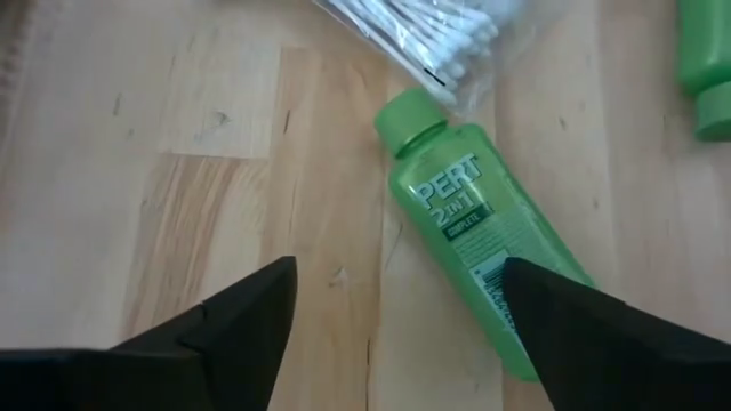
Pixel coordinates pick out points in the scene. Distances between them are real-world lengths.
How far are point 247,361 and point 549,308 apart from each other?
0.067m

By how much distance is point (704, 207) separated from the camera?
0.126m

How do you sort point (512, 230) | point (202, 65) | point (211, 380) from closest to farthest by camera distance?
point (211, 380) < point (512, 230) < point (202, 65)

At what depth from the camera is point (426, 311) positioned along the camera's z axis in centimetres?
11.7

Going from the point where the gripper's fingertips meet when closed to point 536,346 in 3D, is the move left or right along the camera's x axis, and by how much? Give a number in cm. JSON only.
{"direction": "right", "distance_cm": 3.1}

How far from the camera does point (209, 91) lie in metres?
0.124

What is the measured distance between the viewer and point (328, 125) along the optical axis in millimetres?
125

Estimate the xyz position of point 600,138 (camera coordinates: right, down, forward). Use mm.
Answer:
(81, -24, 128)

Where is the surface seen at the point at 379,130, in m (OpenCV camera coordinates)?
(0.004, -0.026, 0.122)

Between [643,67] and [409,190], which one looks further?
[643,67]

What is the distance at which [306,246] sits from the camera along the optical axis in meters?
0.118

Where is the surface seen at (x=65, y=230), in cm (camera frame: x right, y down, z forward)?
(-9.6, 0.7, 11.6)

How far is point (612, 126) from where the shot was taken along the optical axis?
0.422 ft

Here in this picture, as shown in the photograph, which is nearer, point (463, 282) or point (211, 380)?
point (211, 380)

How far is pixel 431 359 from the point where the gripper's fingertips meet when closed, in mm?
30

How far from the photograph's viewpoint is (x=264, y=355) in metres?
0.083

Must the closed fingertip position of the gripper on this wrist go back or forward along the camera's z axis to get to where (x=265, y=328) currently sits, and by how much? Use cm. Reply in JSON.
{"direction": "back", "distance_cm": 2.7}

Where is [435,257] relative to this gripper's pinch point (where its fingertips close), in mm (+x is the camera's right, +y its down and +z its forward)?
(11, -4, 6)

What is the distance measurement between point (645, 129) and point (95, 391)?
0.163 m

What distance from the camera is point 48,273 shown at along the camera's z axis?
4.46 inches

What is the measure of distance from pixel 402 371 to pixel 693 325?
97 millimetres

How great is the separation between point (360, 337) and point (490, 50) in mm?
107

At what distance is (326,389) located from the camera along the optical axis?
4.41 inches

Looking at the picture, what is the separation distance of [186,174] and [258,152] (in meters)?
0.024

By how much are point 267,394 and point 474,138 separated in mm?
87

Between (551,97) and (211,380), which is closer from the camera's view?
(211,380)

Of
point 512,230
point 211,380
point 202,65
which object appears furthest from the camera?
point 202,65
